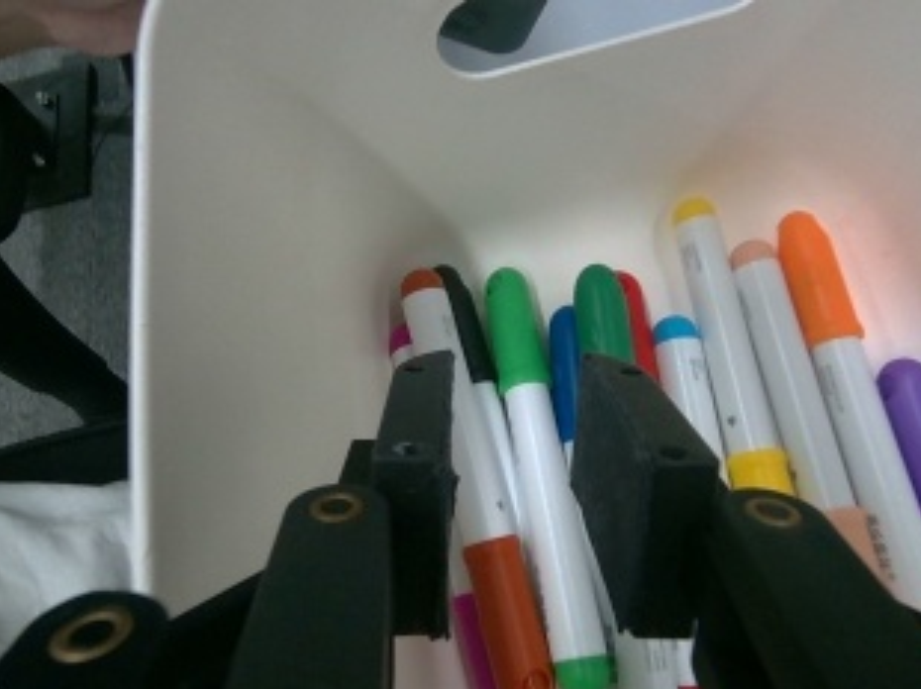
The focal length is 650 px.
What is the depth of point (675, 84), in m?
0.176
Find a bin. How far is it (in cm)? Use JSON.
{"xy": [343, 164], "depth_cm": 16.2}
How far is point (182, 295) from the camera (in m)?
0.094
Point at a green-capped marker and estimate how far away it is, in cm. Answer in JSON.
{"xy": [601, 319], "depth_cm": 19.6}
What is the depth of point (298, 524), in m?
0.066
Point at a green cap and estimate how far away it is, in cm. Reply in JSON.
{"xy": [509, 307], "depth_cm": 20.7}
